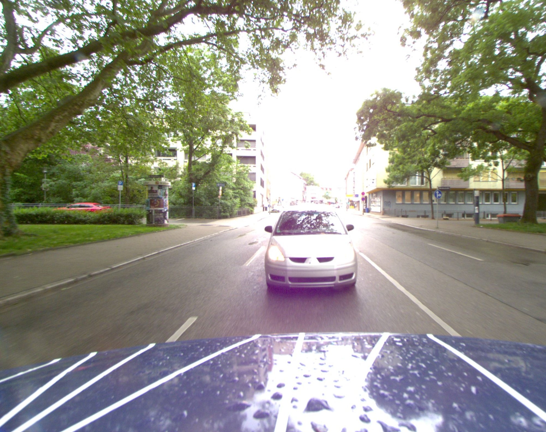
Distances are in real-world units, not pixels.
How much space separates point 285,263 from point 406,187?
1329 inches

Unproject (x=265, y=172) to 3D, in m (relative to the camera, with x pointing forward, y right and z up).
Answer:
(63.85, -1.52, 11.15)

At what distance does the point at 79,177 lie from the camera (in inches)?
1141

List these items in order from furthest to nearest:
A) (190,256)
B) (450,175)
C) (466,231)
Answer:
(450,175)
(466,231)
(190,256)

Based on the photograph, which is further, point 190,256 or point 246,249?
point 246,249

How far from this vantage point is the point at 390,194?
33.5 meters

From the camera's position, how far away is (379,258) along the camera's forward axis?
727 centimetres

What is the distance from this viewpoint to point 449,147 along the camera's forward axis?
680 inches

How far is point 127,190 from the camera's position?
96.9 ft

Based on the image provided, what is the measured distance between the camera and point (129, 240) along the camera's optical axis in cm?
1183

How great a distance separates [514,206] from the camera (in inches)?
1253

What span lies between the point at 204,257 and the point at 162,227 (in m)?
8.51

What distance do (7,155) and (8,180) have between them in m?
0.83

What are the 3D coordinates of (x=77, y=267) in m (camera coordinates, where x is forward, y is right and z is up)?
(7.30, -5.06, -1.32)

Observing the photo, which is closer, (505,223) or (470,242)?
(470,242)

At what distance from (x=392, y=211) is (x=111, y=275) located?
34154 mm

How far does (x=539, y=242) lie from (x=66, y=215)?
88.1 ft

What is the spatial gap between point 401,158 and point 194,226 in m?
18.9

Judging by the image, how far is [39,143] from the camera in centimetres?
1014

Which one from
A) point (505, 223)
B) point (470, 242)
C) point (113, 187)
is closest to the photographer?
point (470, 242)

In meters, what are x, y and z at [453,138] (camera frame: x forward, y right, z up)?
(19.26, 15.40, 6.57)

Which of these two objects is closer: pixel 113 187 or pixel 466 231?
pixel 466 231

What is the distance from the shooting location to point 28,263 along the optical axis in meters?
7.56
